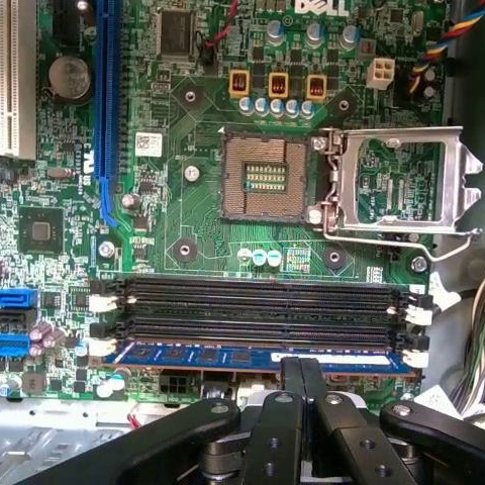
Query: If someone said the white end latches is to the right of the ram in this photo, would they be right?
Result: yes
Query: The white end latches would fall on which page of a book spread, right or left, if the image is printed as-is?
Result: right
